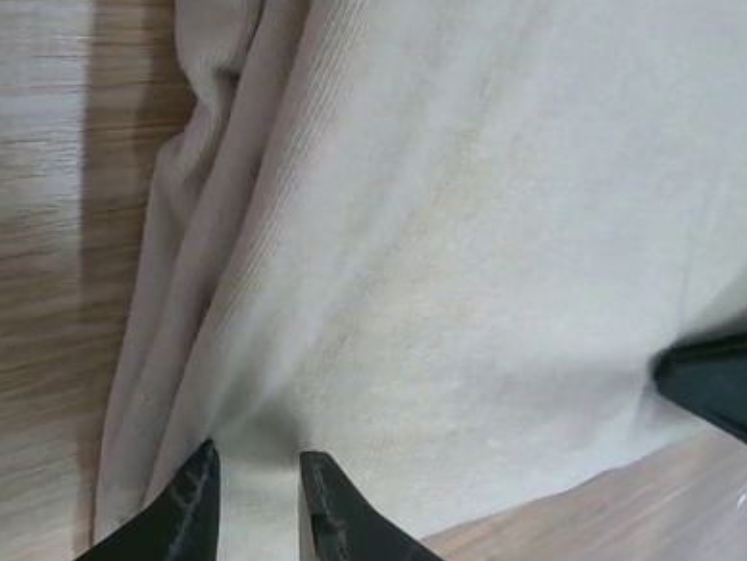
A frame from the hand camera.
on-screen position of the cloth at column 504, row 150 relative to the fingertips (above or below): Above
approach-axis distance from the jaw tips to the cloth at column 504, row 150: 5 cm
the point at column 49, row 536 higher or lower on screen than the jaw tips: Lower
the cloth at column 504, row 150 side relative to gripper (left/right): Right
